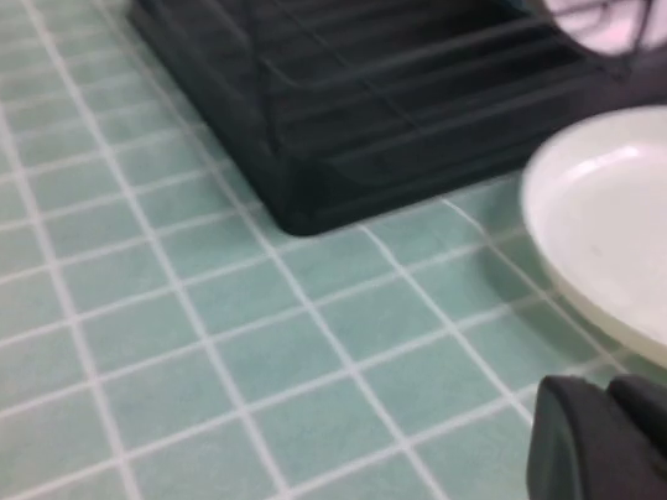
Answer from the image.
Prompt: Give the depth of the surface at (345,416) relative to the camera.
Response: about 27.6 cm

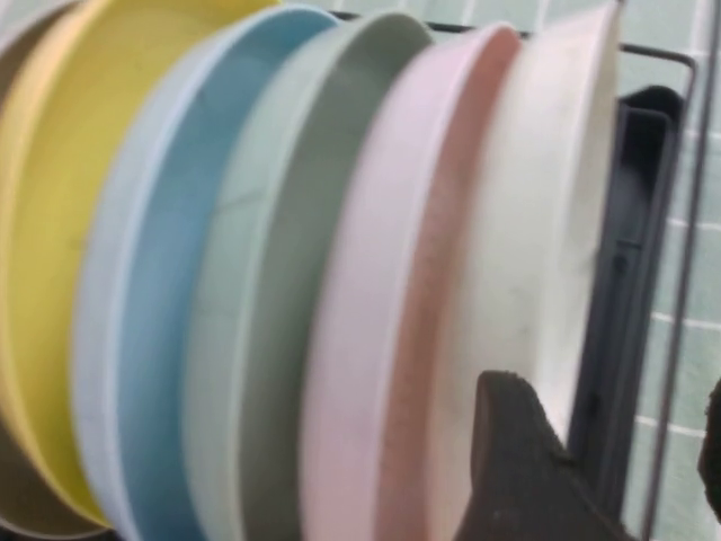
Prompt: Give the depth of the surface at (517,424) relative to the camera.
Response: about 9.2 cm

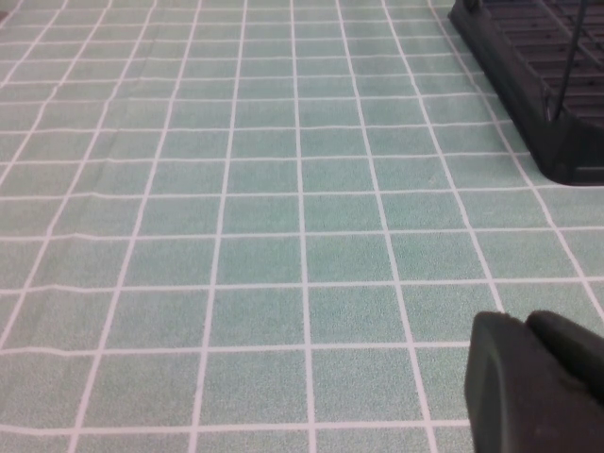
Prompt: Give the depth of the surface at (32,80) relative to the camera.
Response: about 51.2 cm

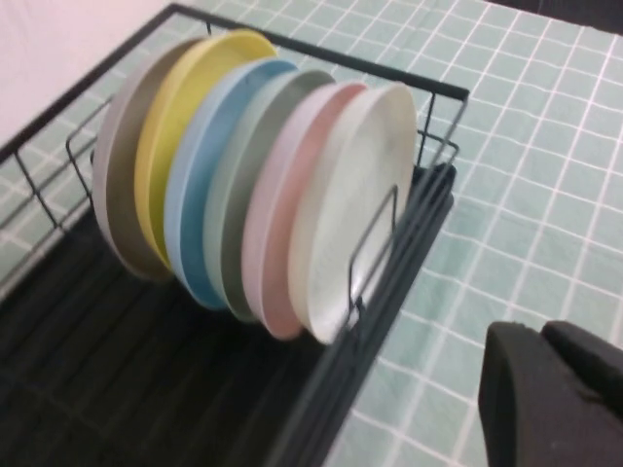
Prompt: Give the depth of the surface at (510,282) relative to the camera.
Response: about 46.0 cm

